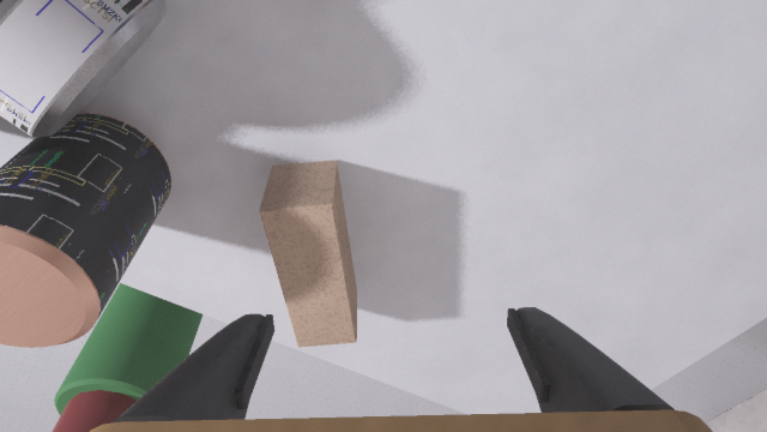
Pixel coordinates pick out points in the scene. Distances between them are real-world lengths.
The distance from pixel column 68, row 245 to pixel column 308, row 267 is 12.1 centimetres.
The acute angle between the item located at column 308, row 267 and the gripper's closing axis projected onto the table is 87 deg.
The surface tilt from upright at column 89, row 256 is 0 deg.
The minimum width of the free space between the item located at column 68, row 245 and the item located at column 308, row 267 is 6.1 centimetres.
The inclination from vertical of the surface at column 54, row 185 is 0 deg.
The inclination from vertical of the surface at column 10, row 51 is 81 deg.
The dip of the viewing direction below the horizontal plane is 54 deg.
